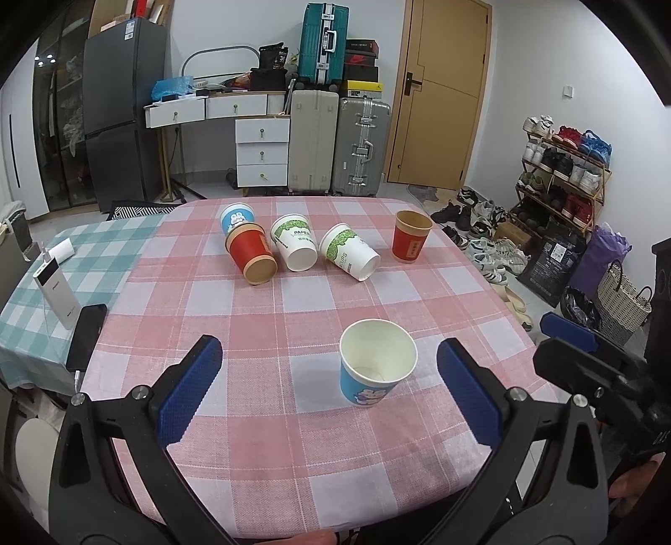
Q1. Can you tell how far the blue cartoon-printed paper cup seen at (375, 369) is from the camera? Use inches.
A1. about 11.4in

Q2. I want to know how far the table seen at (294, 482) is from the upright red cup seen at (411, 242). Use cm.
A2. about 41.0cm

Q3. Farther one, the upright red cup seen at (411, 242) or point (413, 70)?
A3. point (413, 70)

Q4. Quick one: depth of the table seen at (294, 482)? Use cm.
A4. about 17.8cm

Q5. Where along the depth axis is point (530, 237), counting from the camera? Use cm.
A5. about 138.1cm

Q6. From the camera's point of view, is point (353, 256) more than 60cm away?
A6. no

